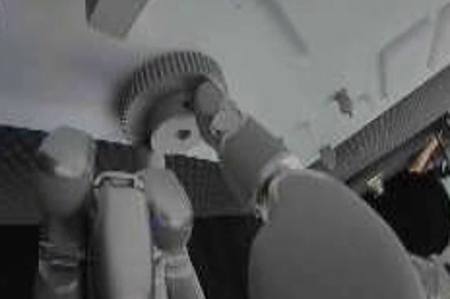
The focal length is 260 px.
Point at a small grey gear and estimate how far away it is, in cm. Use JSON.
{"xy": [165, 76], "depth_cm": 11.0}
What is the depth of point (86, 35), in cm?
8.8
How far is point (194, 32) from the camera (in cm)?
10.9
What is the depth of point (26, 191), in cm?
15.8
